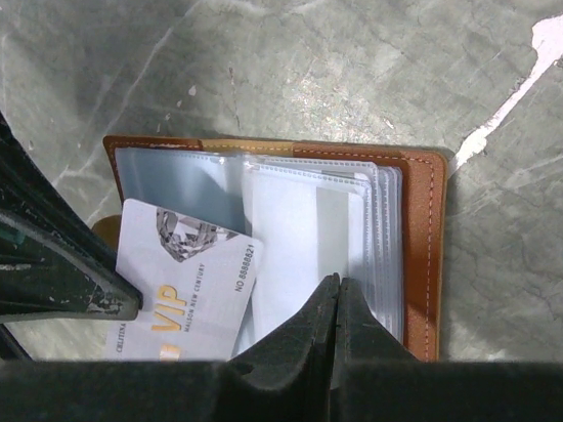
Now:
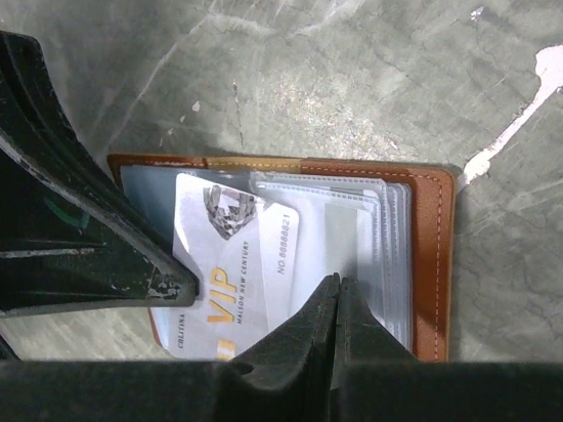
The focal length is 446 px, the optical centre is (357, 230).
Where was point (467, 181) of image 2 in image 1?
[462, 161]
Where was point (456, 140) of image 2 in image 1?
[452, 118]
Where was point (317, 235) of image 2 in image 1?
[314, 217]
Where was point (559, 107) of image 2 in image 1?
[556, 80]
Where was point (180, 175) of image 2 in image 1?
moved
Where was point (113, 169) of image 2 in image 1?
[108, 151]
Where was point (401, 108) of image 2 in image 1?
[397, 86]
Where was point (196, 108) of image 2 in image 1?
[192, 92]
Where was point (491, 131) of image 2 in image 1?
[488, 107]
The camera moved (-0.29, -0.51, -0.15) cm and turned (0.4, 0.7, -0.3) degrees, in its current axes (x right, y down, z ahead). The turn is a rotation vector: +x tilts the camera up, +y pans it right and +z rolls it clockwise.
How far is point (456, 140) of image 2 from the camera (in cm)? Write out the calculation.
Match in image 1: (452, 118)
Lens distortion: small
Without the rotation = (452, 118) rotated by (-0.4, -0.7, 0.3) degrees = (447, 122)
Disparity in y = 122 - 140 = -18 px
Pixels from centre = 122 - 230 = -108 px
Depth = (focal length × move down - pixels from centre × move ahead) / disparity = (446 × (-0.51) - (-108) × (-0.15)) / (-18) = (-227.46 - 16.2) / (-18) = -243.66 / (-18) = 13.5 cm
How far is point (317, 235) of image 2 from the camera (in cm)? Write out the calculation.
Match in image 1: (314, 217)
Lens distortion: small
Without the rotation = (314, 217) rotated by (-0.4, -0.7, 0.3) degrees = (309, 220)
Disparity in y = 220 - 235 = -15 px
Pixels from centre = 220 - 230 = -10 px
Depth = (focal length × move down - pixels from centre × move ahead) / disparity = (446 × (-0.51) - (-10) × (-0.15)) / (-15) = (-227.46 - 1.5) / (-15) = -228.96 / (-15) = 15.3 cm
